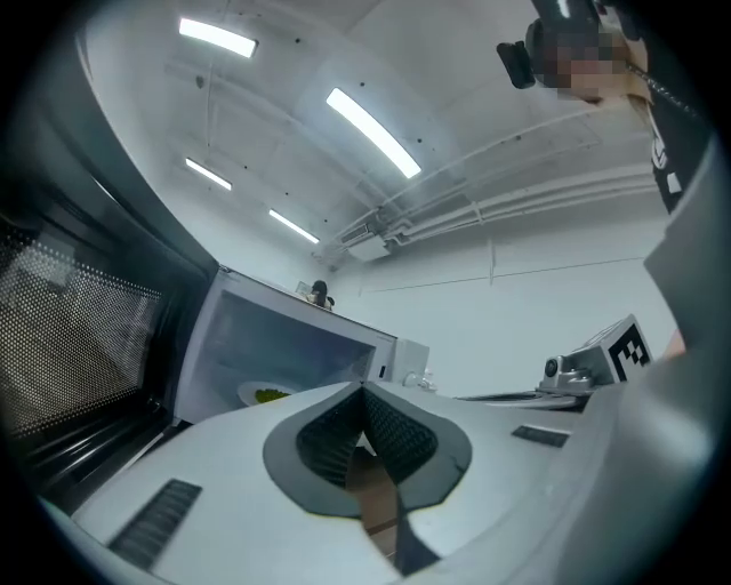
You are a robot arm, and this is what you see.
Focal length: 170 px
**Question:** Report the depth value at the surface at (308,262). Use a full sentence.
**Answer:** In camera coordinates, the surface at (308,262) has a depth of 4586 mm.

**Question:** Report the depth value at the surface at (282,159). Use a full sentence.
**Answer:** In camera coordinates, the surface at (282,159) has a depth of 2483 mm.

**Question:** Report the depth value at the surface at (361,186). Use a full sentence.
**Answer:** In camera coordinates, the surface at (361,186) has a depth of 2647 mm.

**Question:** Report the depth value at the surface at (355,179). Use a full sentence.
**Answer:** In camera coordinates, the surface at (355,179) has a depth of 2582 mm.

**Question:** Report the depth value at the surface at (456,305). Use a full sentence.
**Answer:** In camera coordinates, the surface at (456,305) has a depth of 2021 mm.

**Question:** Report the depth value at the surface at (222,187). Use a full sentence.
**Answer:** In camera coordinates, the surface at (222,187) has a depth of 2980 mm.

